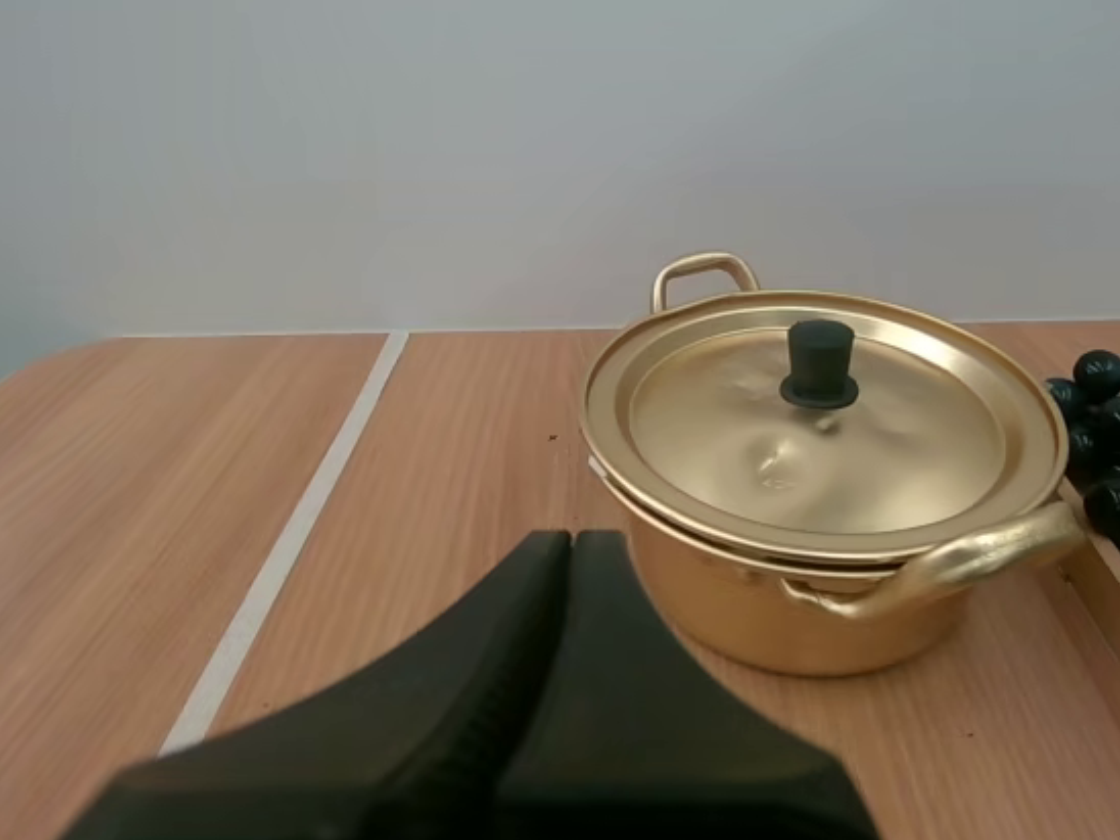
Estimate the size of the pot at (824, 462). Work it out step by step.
Physical size ≈ 15.8 cm
Opposite edges: (584, 411), (1058, 557)
Size in pixels = √((1058 - 584)² + (557 - 411)²) = 496 px
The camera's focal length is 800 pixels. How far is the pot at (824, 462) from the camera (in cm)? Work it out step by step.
Distance from the camera = focal length · physical size / size in pixels = 800 · 15.8 / 496 = 25.5 cm
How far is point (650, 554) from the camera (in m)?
0.276
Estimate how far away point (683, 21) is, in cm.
41.3
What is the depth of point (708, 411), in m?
0.287
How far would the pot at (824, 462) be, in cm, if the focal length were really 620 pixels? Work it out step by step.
Distance from the camera = focal length · physical size / size in pixels = 620 · 15.8 / 496 = 19.8 cm
